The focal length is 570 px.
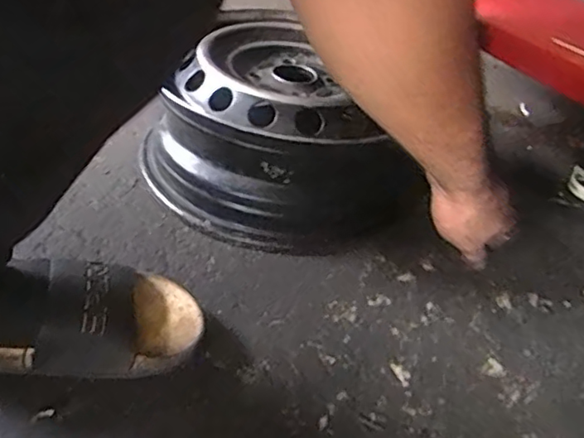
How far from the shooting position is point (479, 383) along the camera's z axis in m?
0.551

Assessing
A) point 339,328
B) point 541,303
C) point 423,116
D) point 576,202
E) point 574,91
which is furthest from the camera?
point 576,202

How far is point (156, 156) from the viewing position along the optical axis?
0.723 metres

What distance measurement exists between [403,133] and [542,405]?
0.325 m

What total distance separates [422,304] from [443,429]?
0.148m

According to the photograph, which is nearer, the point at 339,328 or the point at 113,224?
the point at 339,328

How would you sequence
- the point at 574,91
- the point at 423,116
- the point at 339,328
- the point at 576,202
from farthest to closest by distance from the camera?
the point at 576,202 → the point at 339,328 → the point at 423,116 → the point at 574,91

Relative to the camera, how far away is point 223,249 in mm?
654

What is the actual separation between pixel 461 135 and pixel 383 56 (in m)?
0.095

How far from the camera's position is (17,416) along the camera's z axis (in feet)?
1.477

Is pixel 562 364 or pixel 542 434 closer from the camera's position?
pixel 542 434

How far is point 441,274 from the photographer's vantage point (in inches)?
26.29

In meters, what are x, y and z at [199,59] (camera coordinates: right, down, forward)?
(-0.111, -0.191, 0.678)

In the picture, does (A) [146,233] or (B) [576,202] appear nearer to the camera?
(A) [146,233]

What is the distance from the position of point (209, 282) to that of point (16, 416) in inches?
8.84

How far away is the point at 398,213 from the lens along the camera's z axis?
68.9 cm

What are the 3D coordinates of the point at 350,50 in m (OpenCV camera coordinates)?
(0.032, -0.091, 0.312)

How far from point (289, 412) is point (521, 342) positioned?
262 millimetres

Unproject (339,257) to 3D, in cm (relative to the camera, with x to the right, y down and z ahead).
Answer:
(5.3, 4.4, 65.7)

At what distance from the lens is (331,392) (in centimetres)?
52.1

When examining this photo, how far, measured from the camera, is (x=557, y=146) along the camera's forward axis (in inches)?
37.90

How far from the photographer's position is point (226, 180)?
0.640 m

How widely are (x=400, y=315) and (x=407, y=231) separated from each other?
4.67 inches
